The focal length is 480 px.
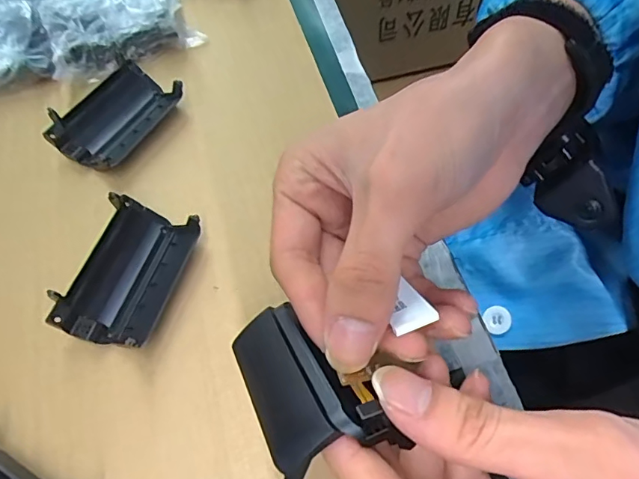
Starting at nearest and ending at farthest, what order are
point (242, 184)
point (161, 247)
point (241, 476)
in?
point (241, 476)
point (161, 247)
point (242, 184)

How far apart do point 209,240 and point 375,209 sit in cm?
13.2

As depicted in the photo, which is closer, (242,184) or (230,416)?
(230,416)

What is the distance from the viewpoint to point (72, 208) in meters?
0.268

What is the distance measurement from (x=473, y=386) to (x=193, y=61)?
276mm

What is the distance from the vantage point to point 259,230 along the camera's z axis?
0.869ft

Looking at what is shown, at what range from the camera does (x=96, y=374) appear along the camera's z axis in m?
0.225

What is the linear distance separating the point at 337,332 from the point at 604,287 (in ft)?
0.743

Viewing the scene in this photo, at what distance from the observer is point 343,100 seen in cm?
32.3

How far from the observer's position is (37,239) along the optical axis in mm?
259

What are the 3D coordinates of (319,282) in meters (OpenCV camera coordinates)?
(0.000, 0.016, 0.180)

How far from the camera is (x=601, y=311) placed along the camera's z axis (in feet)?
0.994

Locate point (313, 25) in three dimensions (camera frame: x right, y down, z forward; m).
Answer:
(-0.004, -0.158, 0.358)

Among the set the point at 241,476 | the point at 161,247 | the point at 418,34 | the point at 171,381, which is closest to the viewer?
the point at 241,476

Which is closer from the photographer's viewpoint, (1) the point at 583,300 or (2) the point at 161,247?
(2) the point at 161,247

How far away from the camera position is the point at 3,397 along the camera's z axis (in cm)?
22.0

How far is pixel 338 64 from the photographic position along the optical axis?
33.8 centimetres

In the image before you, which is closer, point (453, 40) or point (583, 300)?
point (583, 300)

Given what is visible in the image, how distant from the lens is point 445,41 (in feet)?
1.787

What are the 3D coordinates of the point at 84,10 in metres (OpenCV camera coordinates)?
(-0.157, -0.154, 0.325)

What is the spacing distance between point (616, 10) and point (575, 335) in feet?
0.626

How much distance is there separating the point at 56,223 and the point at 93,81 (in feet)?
0.360

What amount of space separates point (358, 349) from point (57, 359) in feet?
0.510
